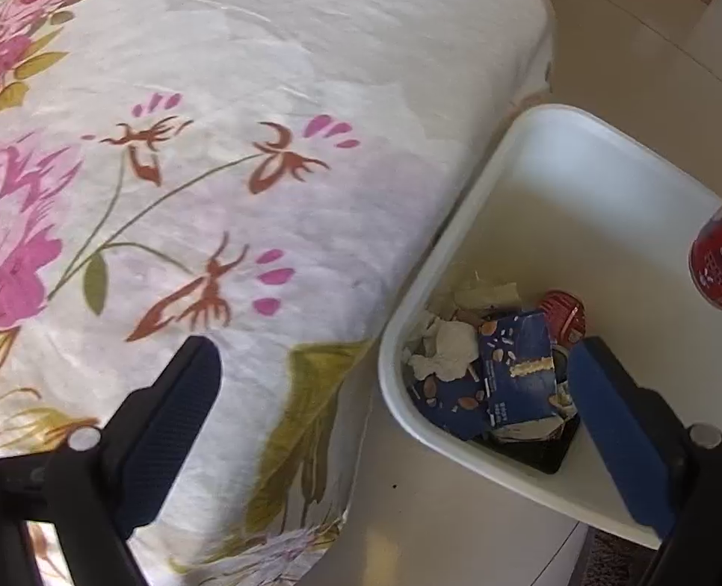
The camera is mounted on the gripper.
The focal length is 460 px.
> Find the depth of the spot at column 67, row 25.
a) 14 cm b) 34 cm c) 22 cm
c)
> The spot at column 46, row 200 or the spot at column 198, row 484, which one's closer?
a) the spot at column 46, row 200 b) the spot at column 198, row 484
b)
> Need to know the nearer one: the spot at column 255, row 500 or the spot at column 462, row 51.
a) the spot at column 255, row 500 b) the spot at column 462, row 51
a)
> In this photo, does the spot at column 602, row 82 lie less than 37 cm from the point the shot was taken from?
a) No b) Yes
a)
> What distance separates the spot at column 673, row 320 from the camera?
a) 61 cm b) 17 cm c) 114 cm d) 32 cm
d)
